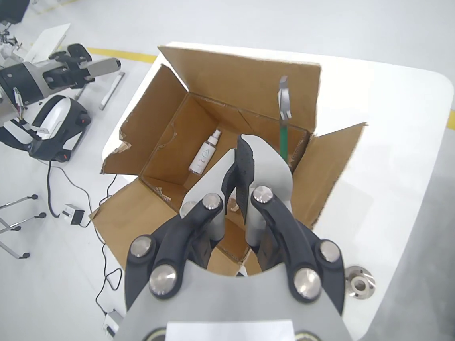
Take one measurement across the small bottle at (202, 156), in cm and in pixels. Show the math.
Real size ≈ 13.8 cm
Opposite edges: (193, 173), (219, 129)
Apparent size = √((219 − 193)² + (173 − 129)²) = 51 px
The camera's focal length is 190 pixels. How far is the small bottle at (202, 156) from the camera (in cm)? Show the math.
Distance = focal length × real size ÷ apparent size = 190 × 13.8 ÷ 51 = 51.4 cm
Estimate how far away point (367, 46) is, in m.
1.10
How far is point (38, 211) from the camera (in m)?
1.81
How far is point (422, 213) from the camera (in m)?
0.77
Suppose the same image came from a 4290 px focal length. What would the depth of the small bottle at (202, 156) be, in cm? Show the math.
Distance = focal length × real size ÷ apparent size = 4290 × 13.8 ÷ 51 = 1160.8 cm
